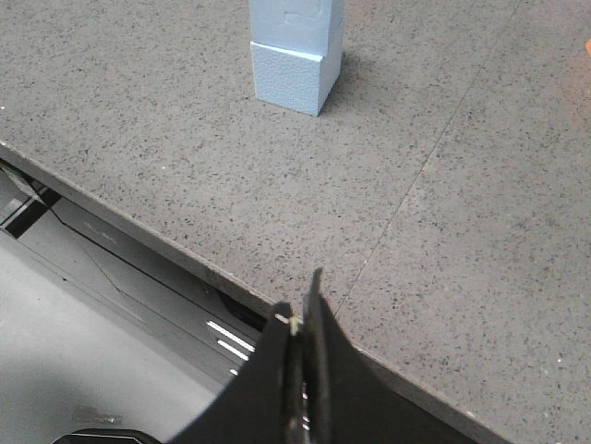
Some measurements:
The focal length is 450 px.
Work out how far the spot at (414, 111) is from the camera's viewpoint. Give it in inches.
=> 15.8 in
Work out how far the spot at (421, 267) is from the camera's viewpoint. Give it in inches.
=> 12.6 in
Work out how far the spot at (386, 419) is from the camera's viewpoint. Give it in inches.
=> 2.6 in
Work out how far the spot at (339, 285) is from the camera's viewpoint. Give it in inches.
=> 12.3 in
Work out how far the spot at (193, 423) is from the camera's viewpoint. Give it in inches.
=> 2.6 in
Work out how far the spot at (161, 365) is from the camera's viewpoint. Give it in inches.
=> 44.6 in
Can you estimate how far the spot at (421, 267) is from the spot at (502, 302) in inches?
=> 2.2 in
